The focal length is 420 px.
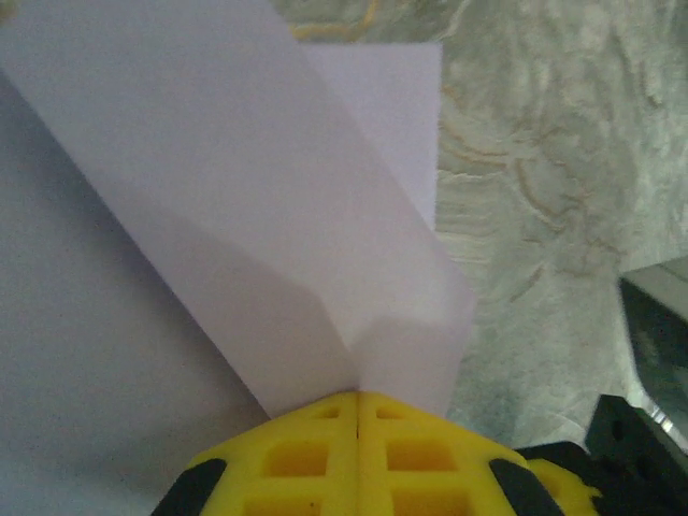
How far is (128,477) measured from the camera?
0.238 ft

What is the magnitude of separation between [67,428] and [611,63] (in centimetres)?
20.1

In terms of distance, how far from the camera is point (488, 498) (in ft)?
0.180

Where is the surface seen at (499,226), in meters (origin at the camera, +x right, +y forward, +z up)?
(0.048, 0.135, 0.010)

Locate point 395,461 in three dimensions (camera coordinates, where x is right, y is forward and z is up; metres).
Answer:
(0.008, 0.072, -0.035)

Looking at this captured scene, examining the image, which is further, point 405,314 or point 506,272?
point 506,272

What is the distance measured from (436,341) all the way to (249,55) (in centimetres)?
8.6

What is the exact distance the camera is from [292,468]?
73 mm

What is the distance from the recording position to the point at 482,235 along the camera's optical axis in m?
0.129

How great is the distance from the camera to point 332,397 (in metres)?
0.086

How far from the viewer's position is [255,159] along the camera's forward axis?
0.227ft

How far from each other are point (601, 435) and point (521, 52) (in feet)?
0.439

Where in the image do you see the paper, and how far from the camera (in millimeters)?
(270, 215), 72 millimeters

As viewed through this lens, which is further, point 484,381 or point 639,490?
point 484,381

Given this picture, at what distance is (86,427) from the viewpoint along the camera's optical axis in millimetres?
66

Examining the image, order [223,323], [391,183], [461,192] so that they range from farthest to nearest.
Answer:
1. [461,192]
2. [391,183]
3. [223,323]

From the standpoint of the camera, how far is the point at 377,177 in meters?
0.088

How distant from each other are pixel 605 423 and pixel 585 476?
0.034m
